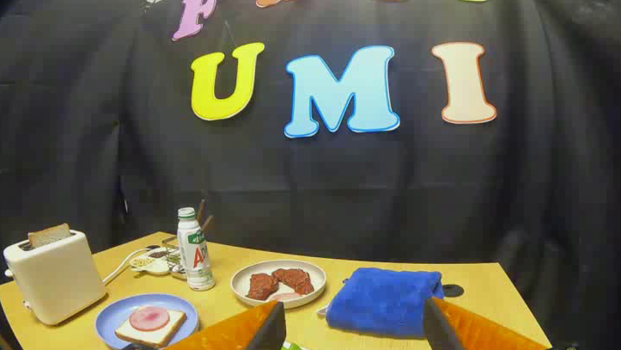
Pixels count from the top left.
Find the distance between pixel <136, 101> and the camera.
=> 100.5 centimetres
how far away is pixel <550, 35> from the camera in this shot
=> 48.8 centimetres
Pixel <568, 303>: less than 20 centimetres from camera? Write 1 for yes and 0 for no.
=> 0
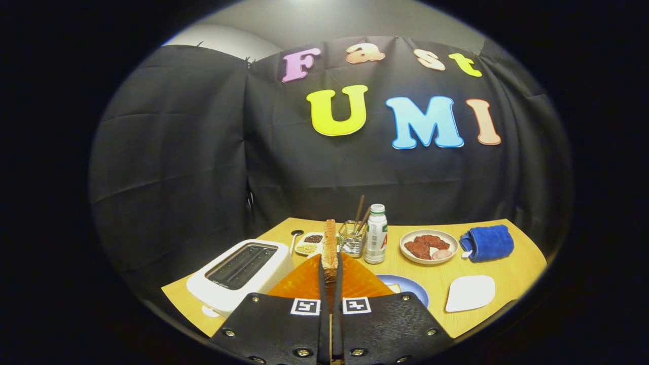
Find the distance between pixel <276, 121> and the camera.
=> 82.2 centimetres
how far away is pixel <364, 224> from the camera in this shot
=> 49.9 centimetres
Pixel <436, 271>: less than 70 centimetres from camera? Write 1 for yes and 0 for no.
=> 1
